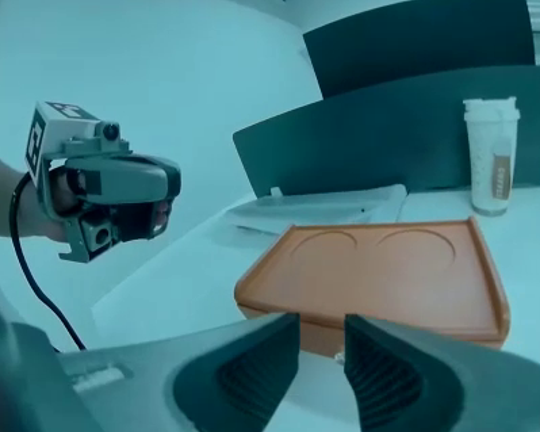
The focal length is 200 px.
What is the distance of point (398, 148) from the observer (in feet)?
1.238

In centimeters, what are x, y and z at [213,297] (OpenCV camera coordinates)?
(-10.8, 14.7, 37.0)

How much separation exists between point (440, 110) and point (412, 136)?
81 millimetres

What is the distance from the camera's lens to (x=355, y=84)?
1.599 ft

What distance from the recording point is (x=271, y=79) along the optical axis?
207.9cm

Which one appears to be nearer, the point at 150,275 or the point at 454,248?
the point at 454,248

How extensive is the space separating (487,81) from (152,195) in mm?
534

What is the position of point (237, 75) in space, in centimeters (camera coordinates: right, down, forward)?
(-36.5, -131.4, 174.7)

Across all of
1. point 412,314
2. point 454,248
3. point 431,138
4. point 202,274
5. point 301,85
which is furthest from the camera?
point 301,85

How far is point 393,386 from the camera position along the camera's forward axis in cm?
5.7

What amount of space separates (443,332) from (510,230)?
0.906 ft

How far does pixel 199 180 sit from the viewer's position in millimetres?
1498

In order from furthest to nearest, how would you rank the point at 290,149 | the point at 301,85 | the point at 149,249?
the point at 301,85, the point at 149,249, the point at 290,149

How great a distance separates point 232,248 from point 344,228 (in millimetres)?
324

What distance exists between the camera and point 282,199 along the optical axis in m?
0.579

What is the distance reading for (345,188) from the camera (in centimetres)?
51.0

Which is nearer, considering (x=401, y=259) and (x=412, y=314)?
(x=412, y=314)

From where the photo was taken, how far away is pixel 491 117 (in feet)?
0.530

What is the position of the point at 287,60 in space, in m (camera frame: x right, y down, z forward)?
(0.130, -2.030, 2.296)

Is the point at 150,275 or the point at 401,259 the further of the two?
the point at 150,275

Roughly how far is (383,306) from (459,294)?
0.063 metres

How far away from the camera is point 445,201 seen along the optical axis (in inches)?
12.71

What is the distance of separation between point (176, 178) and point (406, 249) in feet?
0.743
